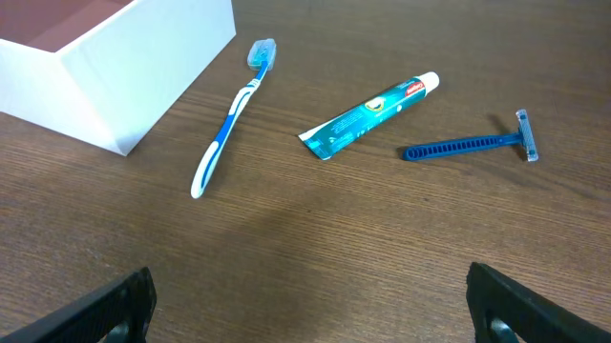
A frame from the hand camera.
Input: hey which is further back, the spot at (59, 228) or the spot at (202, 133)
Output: spot at (202, 133)
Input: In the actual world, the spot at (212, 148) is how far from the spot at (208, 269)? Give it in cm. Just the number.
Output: 9.1
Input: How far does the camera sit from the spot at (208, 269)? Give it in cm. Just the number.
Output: 19.8
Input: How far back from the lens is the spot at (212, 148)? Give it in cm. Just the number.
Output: 24.0
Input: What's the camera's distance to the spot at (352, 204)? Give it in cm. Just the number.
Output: 22.9
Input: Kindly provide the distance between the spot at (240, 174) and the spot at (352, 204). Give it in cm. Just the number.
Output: 8.9
